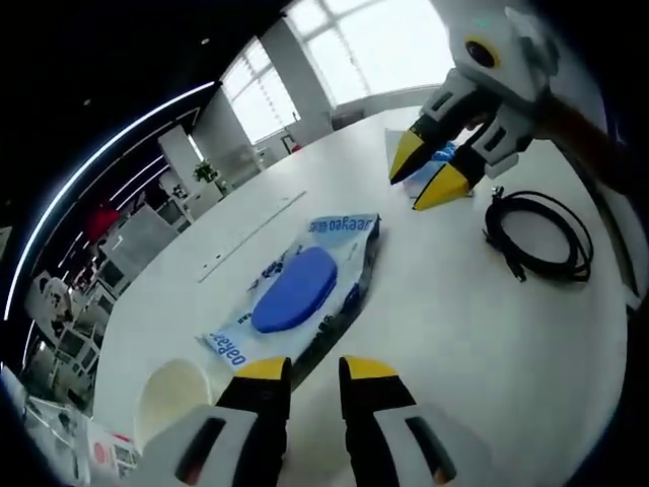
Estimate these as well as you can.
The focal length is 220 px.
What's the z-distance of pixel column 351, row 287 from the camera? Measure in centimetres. 17.3 cm
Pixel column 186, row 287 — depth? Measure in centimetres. 36.0 cm
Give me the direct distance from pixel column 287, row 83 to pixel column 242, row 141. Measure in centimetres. 210.3 cm
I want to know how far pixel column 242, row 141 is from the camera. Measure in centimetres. 405.2 cm
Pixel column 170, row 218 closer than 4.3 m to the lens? Yep
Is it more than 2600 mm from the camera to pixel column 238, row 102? Yep
